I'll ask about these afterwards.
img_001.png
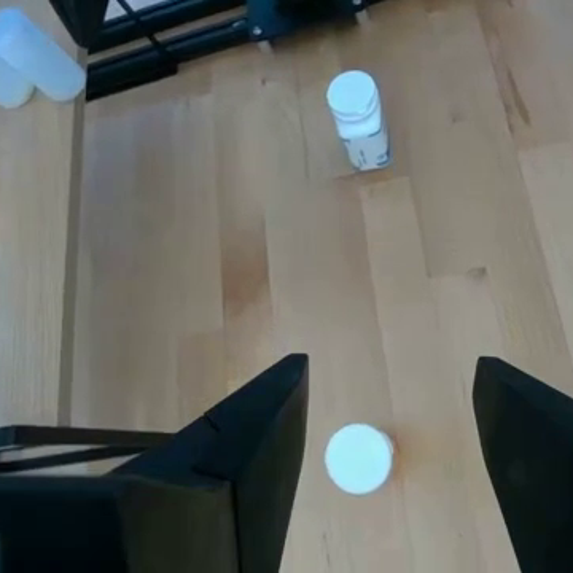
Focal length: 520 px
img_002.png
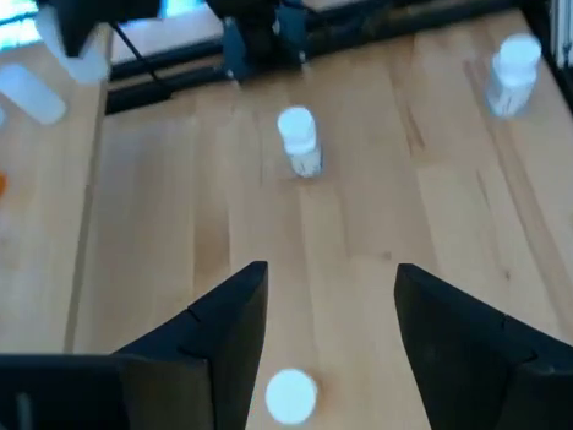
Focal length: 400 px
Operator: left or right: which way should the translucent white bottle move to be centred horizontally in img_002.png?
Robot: right
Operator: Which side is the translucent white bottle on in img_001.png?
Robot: left
